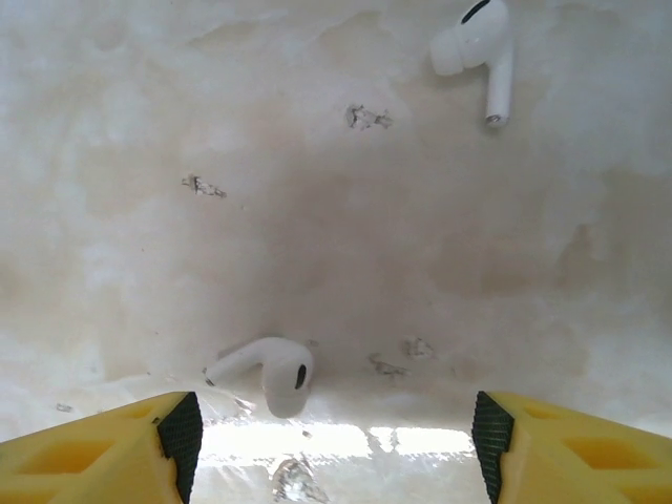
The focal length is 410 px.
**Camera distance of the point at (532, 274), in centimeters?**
Roughly 12.1cm

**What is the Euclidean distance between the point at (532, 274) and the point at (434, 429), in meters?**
Roughly 0.055m

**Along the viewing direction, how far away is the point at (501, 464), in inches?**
Roughly 3.2in

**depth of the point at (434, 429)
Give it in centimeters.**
Roughly 12.5cm

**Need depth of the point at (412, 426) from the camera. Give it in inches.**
Roughly 4.9in

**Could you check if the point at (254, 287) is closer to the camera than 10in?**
Yes

